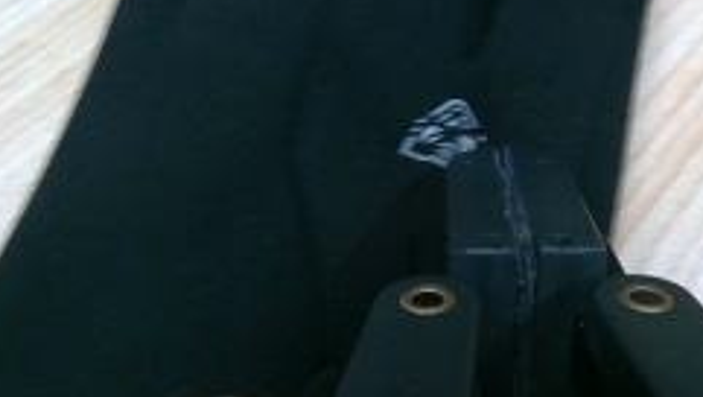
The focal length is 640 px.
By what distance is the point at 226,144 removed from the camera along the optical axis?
0.111m

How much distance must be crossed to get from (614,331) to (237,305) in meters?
0.060

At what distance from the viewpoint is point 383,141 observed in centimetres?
10.9

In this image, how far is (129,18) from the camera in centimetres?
13.3

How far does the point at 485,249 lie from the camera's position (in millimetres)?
80

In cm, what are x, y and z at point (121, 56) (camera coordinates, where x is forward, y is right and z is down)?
(12.7, -4.2, -2.6)

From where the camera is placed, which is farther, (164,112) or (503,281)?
(164,112)

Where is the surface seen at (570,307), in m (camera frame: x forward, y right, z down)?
(0.080, 0.029, 0.014)

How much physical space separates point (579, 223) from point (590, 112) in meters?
0.031

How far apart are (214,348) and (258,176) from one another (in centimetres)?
2.8

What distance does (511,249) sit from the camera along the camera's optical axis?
0.079m

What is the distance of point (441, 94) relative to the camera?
0.111m

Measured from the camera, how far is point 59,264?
0.357 ft

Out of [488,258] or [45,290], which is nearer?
[488,258]

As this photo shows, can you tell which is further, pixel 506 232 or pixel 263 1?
pixel 263 1

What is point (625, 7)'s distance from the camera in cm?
12.1

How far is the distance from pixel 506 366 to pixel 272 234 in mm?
44
